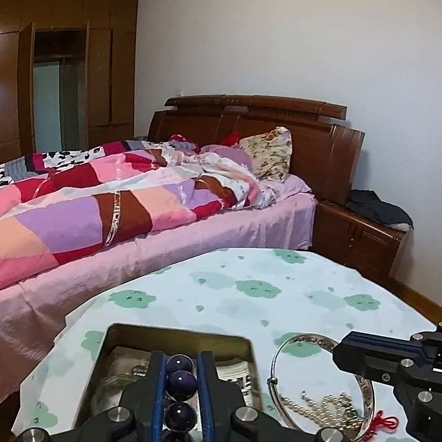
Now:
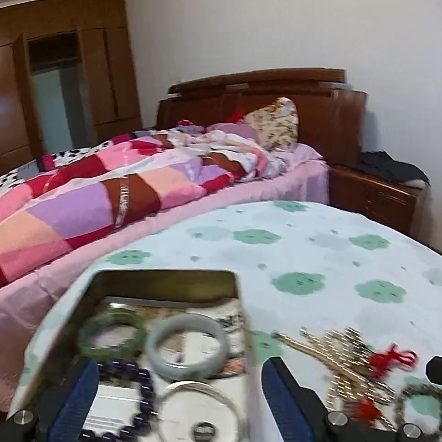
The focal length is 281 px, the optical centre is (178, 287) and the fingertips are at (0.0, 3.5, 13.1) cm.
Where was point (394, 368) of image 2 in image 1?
[379, 431]
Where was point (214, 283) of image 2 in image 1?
[228, 345]
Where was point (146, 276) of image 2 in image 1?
[161, 333]
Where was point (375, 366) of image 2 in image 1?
[363, 430]
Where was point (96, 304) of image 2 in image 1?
[107, 356]
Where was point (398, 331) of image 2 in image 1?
[384, 397]
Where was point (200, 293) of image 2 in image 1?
[212, 352]
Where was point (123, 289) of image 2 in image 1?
[134, 341]
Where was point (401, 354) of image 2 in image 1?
[385, 419]
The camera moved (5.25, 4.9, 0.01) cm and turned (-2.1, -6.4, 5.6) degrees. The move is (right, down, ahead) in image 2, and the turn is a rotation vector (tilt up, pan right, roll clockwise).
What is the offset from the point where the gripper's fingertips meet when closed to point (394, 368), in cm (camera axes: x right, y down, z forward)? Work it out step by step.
Match in image 1: (379, 431)
Lens distortion: too large to triangulate
Depth ≈ 19.3 cm
Right of the camera ≈ 19.8 cm
Down from the camera ≈ 7.5 cm
Offset = (right, down, depth) − fingertips = (19.8, 7.5, 19.3) − (0.0, 3.5, 13.1) = (19.8, 4.0, 6.2) cm
Between the fingers? no
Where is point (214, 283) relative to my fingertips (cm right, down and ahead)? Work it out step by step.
Match in image 1: (228, 345)
Lens distortion: small
With the camera's turn undone = (228, 345) rotated by (2.1, 6.4, -5.6) degrees = (266, 329)
Disparity in x = 266 − 214 = 52 px
Pixels from centre = 266 − 178 = 88 px
Depth = (focal length × move right − pixels from centre × move ahead) / disparity = (281 × 5.25 − 88 × 0.01) / 52 = (1475.25 − 0.88) / 52 = 1474.37 / 52 = 28.4 cm
Right of the camera = (x − centre x) × depth / focal length = (214 − 178) × 28.4 / 281 = 3.6 cm
Down from the camera = (y − centre y) × depth / focal length = (283 − 287) × 28.4 / 281 = -0.4 cm
Offset = (right, down, depth) − fingertips = (3.6, -0.4, 28.4) − (0.0, 3.5, 13.1) = (3.6, -3.9, 15.3) cm
Between the fingers? no
